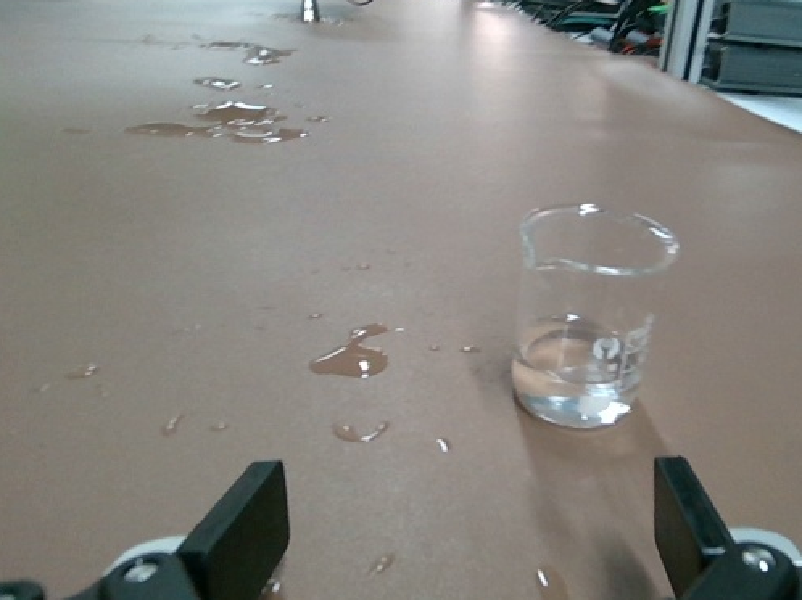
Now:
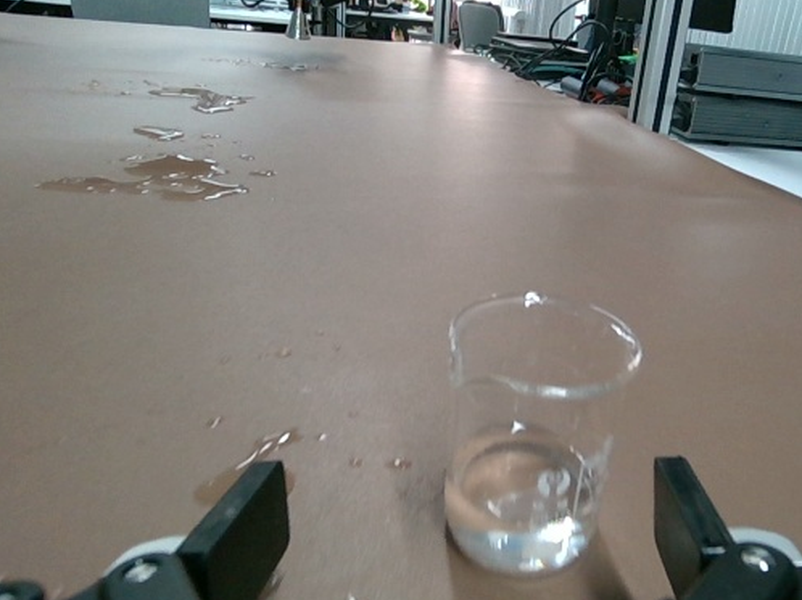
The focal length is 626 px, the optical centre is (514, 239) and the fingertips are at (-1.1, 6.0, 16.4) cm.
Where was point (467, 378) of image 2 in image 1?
[538, 262]
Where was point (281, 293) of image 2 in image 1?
[351, 220]
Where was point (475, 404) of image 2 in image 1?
[543, 284]
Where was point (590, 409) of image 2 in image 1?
[636, 290]
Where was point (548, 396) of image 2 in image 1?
[604, 274]
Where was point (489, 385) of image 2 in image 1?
[556, 265]
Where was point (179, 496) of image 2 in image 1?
[296, 368]
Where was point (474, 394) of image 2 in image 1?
[543, 274]
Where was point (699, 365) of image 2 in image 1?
[725, 282]
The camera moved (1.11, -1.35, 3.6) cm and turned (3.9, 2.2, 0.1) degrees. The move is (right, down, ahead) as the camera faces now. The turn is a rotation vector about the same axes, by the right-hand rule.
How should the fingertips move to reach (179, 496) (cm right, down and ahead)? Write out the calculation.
In image 1: (296, 368)
Lens distortion: small
Without the rotation = (296, 368) rotated by (-3.9, -2.2, -0.1) degrees = (265, 416)
Disparity in x = 265 − 179 = 86 px
Pixels from centre = 265 − 514 = -249 px
Depth = (focal length × move right − pixels from centre × move ahead) ÷ disparity = (626 × 1.11 − (-249) × 3.6) ÷ 86 = (694.86 − (-896.4)) ÷ 86 = 1591.26 ÷ 86 = 18.5 cm
Right of the camera = (x − centre x) × depth ÷ focal length = (179 − 514) × 18.5 ÷ 626 = -9.9 cm
Down from the camera = (y − centre y) × depth ÷ focal length = (496 − 239) × 18.5 ÷ 626 = 7.6 cm
Offset = (right, down, depth) − fingertips = (-9.9, 7.6, 18.5) − (-1.1, 6.0, 16.4) = (-8.8, 1.6, 2.1) cm
Between the fingers? no
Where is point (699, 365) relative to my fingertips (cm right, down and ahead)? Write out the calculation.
In image 1: (725, 282)
Lens distortion: small
Without the rotation = (725, 282) rotated by (-3.9, -2.2, -0.1) degrees = (700, 324)
Disparity in y = 324 − 365 = -41 px
Pixels from centre = 324 − 239 = 85 px
Depth = (focal length × move down − pixels from centre × move ahead) ÷ disparity = (626 × (-1.35) − 85 × 3.6) ÷ (-41) = (-845.1 − 306) ÷ (-41) = -1151.1 ÷ (-41) = 28.1 cm
Right of the camera = (x − centre x) × depth ÷ focal length = (699 − 514) × 28.1 ÷ 626 = 8.3 cm
Down from the camera = (y − centre y) × depth ÷ focal length = (365 − 239) × 28.1 ÷ 626 = 5.7 cm
Offset = (right, down, depth) − fingertips = (8.3, 5.7, 28.1) − (-1.1, 6.0, 16.4) = (9.4, -0.3, 11.7) cm
Between the fingers? no
